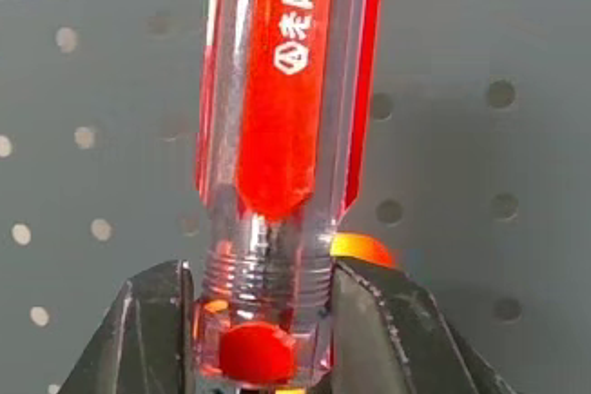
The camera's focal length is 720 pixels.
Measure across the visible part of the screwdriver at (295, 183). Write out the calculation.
Actual size: about 2.2 cm
Endpoints: (196, 174), (357, 190)
Size in pixels = sqrt((357 - 196)^2 + (190 - 174)^2) = 162 px
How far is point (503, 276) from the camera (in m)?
0.17
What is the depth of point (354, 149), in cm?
9.3
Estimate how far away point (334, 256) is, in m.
0.10
